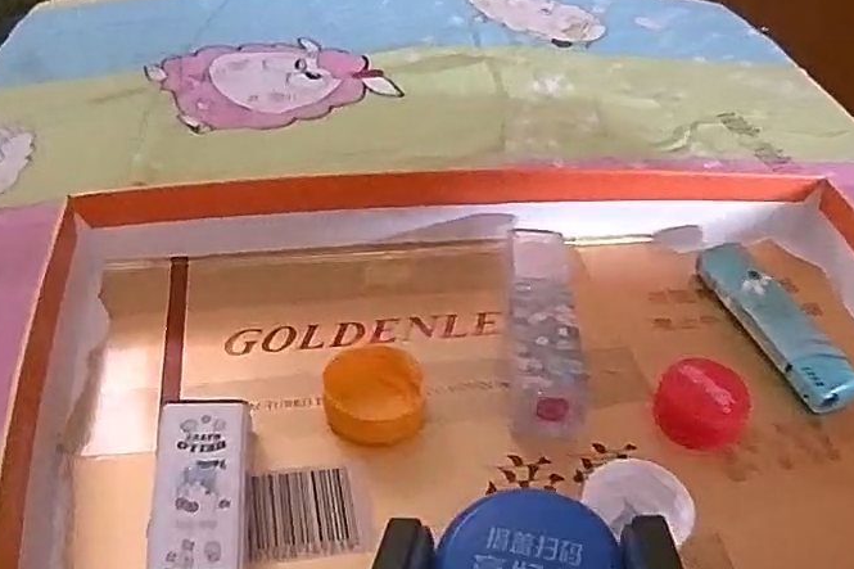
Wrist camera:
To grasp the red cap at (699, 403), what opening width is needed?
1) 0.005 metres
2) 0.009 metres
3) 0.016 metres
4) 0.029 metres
4)
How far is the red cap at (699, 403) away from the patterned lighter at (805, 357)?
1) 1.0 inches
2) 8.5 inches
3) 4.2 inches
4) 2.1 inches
4)
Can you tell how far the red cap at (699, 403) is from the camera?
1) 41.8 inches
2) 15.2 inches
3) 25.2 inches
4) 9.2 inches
4)
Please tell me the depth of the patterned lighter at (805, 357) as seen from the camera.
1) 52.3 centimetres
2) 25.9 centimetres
2)
